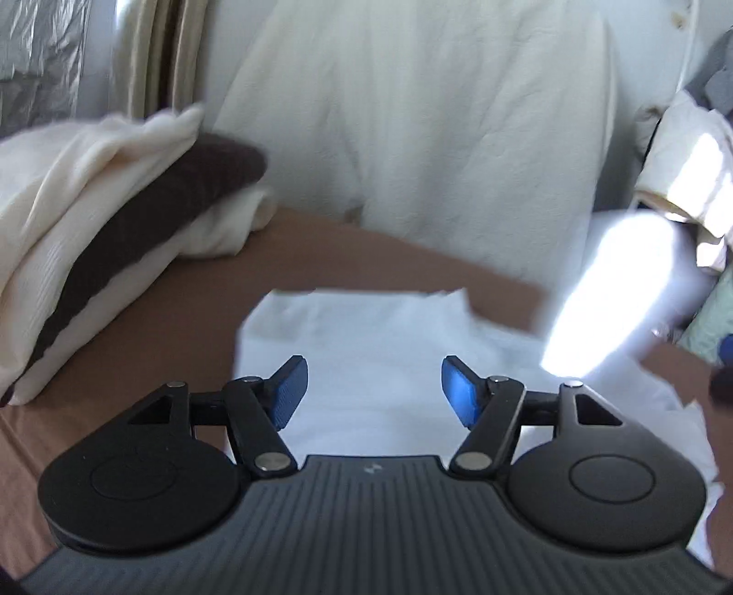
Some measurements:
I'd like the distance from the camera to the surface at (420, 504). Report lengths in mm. 49
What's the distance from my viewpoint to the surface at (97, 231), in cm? 16.4
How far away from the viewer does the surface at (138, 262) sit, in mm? 239
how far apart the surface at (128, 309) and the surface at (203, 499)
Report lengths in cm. 28.2
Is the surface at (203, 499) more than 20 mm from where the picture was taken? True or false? true
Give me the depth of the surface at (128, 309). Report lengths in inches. 10.0
